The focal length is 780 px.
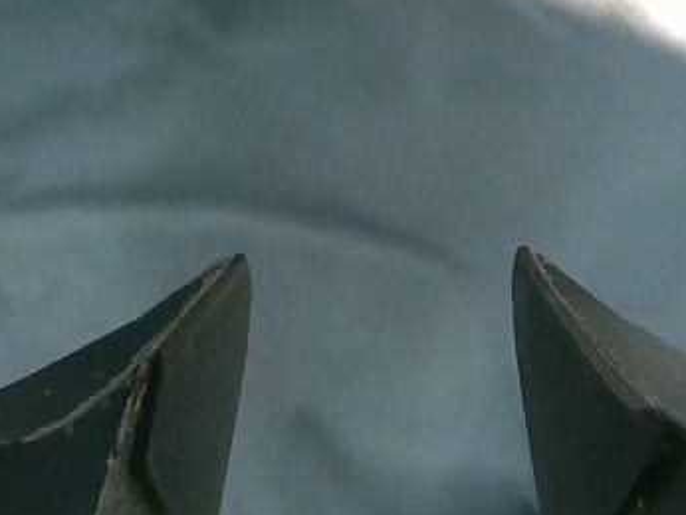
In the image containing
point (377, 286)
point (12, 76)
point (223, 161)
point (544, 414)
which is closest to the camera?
point (544, 414)

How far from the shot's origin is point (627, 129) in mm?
236

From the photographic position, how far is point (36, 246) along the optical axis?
204 millimetres

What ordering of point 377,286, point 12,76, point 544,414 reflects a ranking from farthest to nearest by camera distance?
point 377,286 > point 12,76 > point 544,414

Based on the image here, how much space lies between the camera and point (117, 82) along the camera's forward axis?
191 millimetres

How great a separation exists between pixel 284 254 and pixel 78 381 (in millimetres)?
136

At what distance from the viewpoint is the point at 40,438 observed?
0.070m

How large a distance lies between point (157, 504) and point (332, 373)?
0.500 feet

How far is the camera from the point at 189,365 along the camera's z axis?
0.352 ft

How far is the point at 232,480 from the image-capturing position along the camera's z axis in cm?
25.5

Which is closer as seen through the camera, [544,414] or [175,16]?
[544,414]

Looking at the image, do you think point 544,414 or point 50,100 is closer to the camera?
point 544,414

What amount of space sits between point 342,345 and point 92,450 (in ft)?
0.558

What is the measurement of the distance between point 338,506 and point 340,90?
0.144m

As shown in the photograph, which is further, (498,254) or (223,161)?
(498,254)

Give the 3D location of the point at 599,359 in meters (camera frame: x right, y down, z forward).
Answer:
(0.031, 0.012, 0.093)

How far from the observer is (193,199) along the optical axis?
21.0 cm

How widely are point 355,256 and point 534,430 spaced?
0.355 feet

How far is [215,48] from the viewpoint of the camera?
19.3 cm

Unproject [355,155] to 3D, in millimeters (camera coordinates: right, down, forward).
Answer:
(4, -29, 216)

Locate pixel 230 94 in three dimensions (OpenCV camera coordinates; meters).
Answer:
(-0.029, -0.042, 0.200)

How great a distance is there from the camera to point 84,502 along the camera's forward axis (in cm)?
7.4
